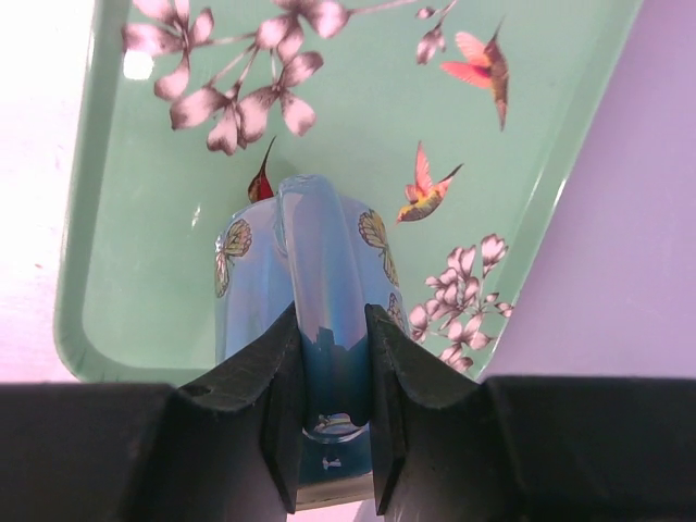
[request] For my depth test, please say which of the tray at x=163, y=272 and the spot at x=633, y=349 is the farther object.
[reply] The spot at x=633, y=349 is farther.
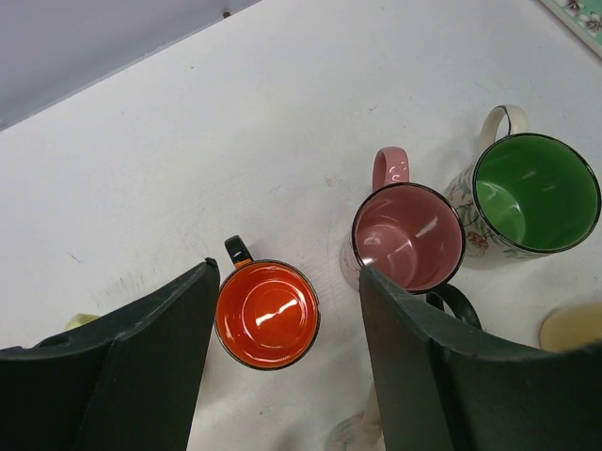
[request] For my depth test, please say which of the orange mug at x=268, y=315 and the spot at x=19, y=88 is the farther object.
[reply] The spot at x=19, y=88 is farther.
